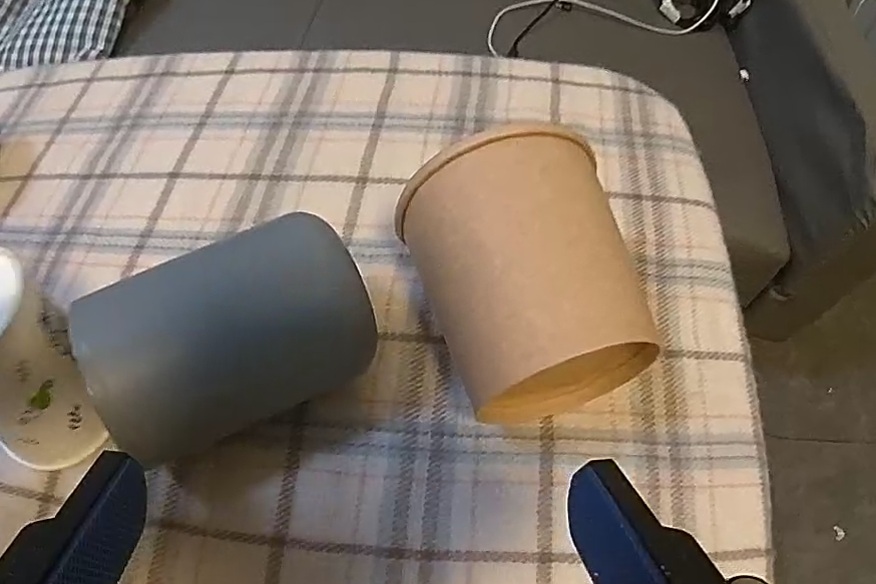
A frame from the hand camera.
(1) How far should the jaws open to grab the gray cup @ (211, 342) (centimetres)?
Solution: roughly 6.5 centimetres
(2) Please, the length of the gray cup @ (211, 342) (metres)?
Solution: roughly 0.101 metres
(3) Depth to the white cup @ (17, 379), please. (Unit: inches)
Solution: roughly 7.8 inches
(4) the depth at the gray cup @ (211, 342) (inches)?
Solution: roughly 7.9 inches
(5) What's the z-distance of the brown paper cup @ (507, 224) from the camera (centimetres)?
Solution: roughly 20.5 centimetres
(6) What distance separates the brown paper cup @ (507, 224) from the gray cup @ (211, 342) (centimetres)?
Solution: roughly 10.7 centimetres
